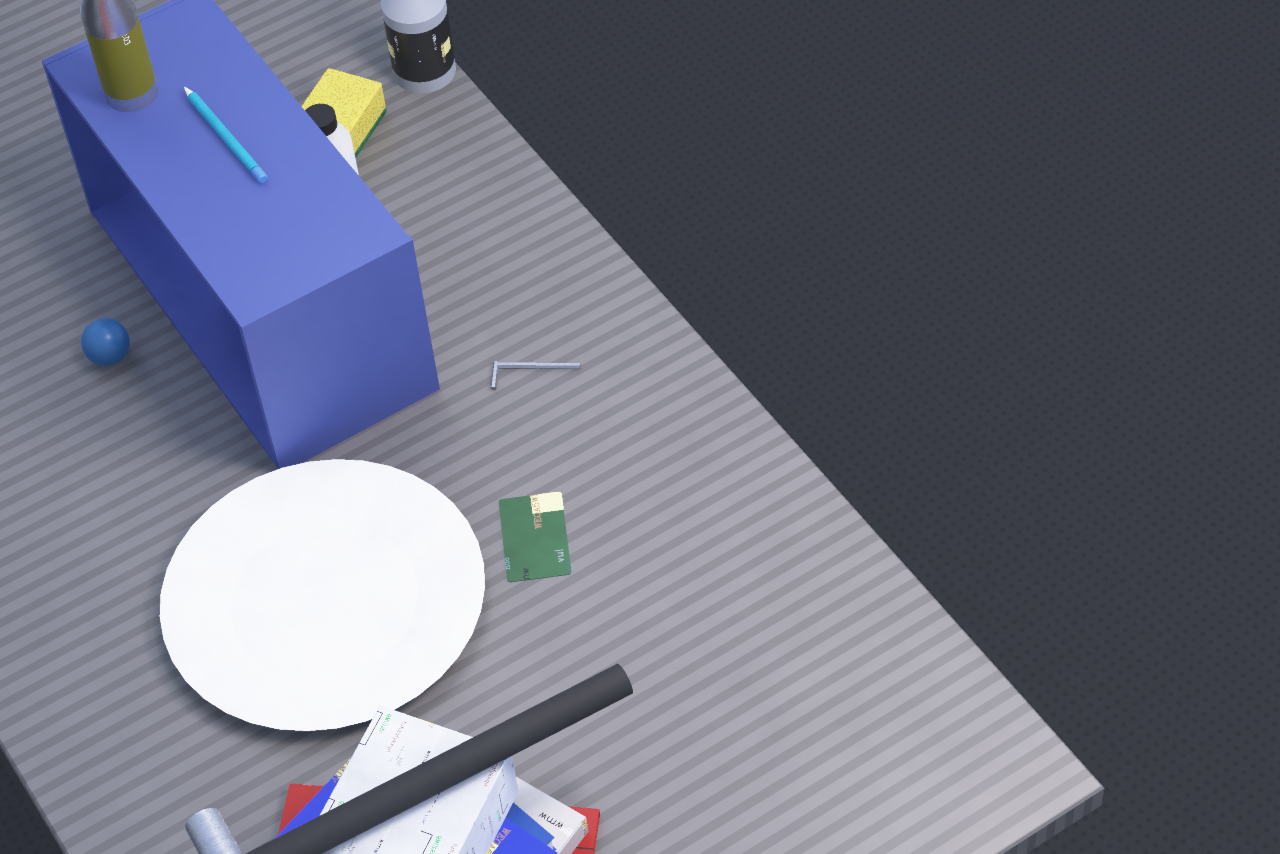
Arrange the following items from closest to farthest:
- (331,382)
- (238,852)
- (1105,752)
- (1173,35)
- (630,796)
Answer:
(238,852), (630,796), (331,382), (1105,752), (1173,35)

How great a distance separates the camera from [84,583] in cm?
224.7

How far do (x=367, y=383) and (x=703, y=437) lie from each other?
0.29 m

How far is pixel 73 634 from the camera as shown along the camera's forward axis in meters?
2.22

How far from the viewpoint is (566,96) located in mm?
3768

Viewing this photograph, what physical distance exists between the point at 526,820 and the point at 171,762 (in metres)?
0.31

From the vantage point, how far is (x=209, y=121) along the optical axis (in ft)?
7.49

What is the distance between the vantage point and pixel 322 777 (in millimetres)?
2120

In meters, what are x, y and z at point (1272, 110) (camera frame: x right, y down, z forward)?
(0.870, -0.435, 3.679)

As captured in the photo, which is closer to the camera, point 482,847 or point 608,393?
point 482,847

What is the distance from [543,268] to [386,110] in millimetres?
259

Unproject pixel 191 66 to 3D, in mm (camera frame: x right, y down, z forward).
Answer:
(-391, -315, 2334)

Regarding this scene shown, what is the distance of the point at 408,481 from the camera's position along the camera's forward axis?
2274 mm

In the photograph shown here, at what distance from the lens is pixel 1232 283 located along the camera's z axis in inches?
137.61

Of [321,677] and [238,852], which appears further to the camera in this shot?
[321,677]

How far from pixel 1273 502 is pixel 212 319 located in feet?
4.81

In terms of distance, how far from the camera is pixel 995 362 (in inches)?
135.29

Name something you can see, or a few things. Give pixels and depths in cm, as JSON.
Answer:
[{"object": "pen", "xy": [226, 136], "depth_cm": 226.8}, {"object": "card", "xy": [534, 537], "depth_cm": 225.0}]
